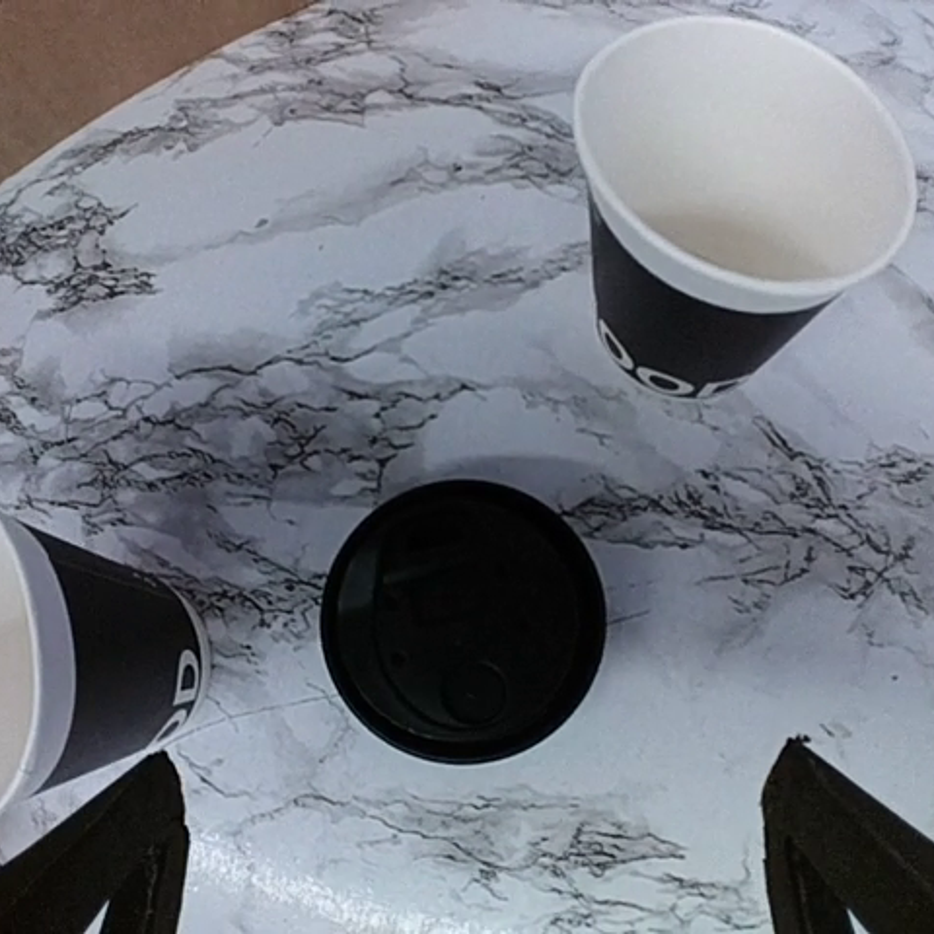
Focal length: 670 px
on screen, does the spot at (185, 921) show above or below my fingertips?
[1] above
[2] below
2
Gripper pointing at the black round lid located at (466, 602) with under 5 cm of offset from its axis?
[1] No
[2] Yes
2
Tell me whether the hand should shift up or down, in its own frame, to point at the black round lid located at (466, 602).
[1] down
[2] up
1
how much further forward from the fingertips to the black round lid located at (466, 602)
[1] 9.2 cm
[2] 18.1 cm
1
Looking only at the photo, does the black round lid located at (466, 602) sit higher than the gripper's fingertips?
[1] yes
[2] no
1
